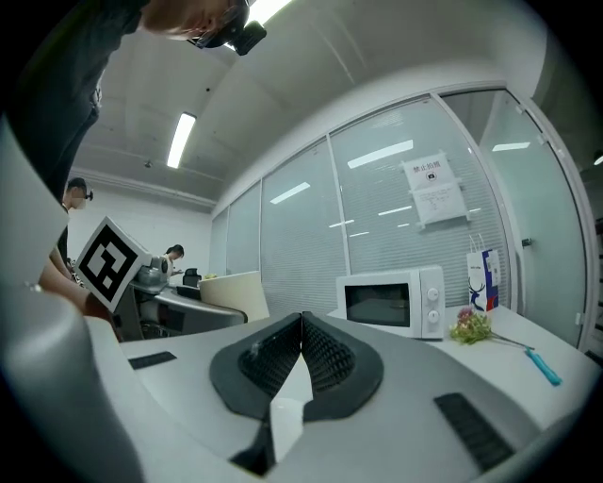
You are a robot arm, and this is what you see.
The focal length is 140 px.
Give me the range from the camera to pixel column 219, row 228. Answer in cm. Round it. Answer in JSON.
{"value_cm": 279}

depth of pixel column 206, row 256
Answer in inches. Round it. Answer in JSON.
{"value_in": 120}

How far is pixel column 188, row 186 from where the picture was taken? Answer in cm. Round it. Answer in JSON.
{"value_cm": 289}

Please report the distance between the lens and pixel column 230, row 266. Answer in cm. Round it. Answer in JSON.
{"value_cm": 222}

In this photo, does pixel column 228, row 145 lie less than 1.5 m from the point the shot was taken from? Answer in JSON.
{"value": false}

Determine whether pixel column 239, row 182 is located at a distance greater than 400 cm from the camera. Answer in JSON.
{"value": false}

